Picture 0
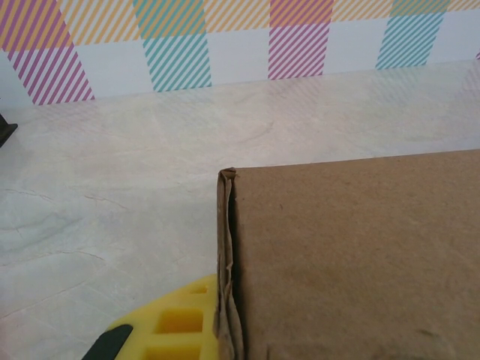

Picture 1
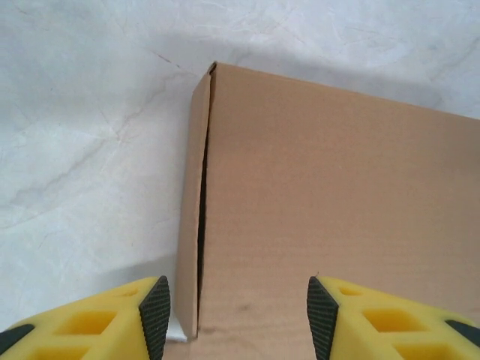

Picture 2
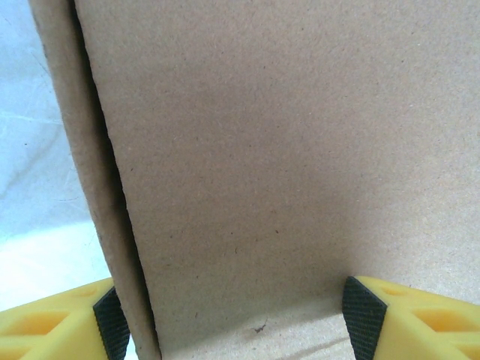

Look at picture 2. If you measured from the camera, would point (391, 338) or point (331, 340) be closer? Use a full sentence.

Comparing point (391, 338) with point (331, 340), the nearer to the camera is point (391, 338).

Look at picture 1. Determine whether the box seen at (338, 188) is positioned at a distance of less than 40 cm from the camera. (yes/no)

Yes

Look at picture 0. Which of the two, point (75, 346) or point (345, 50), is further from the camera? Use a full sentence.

For point (75, 346) versus point (345, 50), the deeper object is point (345, 50).

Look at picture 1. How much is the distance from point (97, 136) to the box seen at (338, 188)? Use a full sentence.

A straight line from point (97, 136) to the box seen at (338, 188) would be 17.0 cm long.

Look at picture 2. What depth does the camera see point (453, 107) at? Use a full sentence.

Point (453, 107) is at a depth of 8.4 cm.

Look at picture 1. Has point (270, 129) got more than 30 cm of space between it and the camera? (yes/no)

No

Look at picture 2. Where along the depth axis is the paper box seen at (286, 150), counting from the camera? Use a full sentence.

The paper box seen at (286, 150) appears at a camera distance of 7.4 cm.

